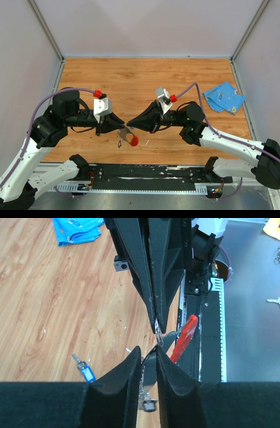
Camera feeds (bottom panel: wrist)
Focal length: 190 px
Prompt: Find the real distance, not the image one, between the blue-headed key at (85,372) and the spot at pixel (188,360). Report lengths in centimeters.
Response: 25.6 centimeters

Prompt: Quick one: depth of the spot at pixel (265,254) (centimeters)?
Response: 61.4 centimeters

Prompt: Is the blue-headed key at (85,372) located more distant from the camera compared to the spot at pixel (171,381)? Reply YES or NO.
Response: YES

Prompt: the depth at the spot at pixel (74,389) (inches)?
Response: 1.3 inches

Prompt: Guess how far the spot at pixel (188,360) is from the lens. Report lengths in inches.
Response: 18.7 inches

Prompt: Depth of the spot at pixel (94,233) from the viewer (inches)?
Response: 26.1 inches

